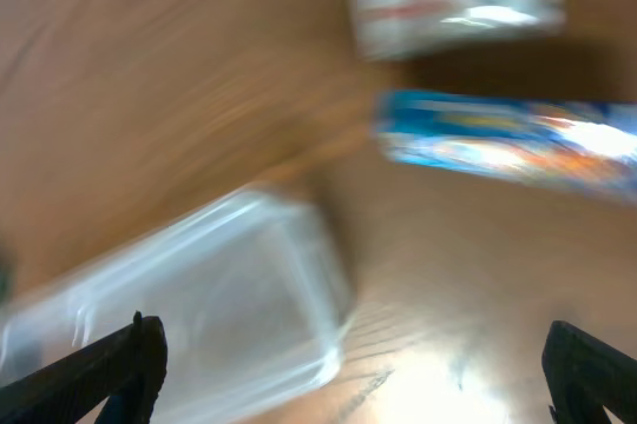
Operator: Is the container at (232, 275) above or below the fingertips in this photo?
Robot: above
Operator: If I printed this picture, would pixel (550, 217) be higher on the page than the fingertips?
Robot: yes
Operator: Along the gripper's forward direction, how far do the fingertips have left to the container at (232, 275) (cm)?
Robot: 22.3
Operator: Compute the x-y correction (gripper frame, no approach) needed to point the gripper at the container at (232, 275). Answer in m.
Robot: 0.113 to the left and 0.129 down
